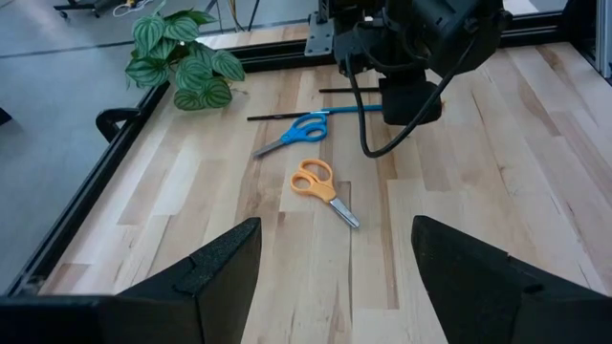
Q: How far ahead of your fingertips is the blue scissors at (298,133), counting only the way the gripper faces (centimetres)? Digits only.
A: 35.0
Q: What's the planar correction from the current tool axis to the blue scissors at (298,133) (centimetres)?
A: left 2.6, then down 4.2
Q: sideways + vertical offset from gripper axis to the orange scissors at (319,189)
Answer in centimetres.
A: right 0.2, then down 9.1
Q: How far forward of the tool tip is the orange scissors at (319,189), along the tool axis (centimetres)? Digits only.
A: 25.4
